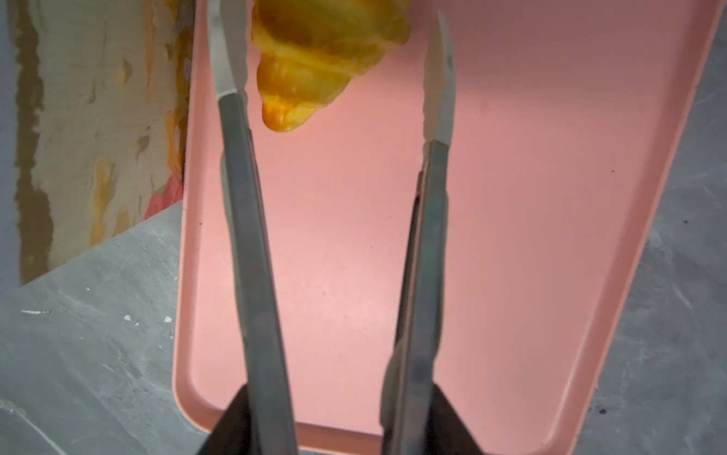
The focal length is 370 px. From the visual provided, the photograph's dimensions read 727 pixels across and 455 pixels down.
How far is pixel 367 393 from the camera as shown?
0.854 ft

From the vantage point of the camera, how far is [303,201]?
22.0 centimetres

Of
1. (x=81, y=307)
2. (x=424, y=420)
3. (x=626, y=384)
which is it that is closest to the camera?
(x=424, y=420)

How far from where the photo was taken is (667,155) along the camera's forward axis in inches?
8.62

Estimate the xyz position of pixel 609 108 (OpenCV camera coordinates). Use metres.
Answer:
(0.139, -0.064, 0.214)

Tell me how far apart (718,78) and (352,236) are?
0.737 feet

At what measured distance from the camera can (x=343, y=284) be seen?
0.776 ft

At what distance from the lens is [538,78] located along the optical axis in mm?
206

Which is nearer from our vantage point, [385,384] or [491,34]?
[385,384]

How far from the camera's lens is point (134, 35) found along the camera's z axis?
0.132 metres

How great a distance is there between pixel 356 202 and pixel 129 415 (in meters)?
0.217

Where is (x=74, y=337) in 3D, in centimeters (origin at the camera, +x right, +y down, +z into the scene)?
(-19.5, 6.9, 24.2)

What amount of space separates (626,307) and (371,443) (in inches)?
7.39

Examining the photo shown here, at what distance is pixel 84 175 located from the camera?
4.67 inches

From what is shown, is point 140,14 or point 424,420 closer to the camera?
point 424,420

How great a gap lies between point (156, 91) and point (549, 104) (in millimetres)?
206

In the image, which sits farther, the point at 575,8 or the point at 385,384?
the point at 575,8

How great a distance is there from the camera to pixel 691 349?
26.7 centimetres

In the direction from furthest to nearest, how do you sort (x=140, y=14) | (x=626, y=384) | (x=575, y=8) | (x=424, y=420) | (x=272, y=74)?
(x=626, y=384) > (x=575, y=8) > (x=272, y=74) > (x=140, y=14) > (x=424, y=420)

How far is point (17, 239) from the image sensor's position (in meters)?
0.096

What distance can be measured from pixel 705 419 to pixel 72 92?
15.97 inches

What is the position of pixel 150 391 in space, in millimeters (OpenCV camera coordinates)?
(-149, 106, 256)

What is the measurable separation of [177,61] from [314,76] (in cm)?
7.2
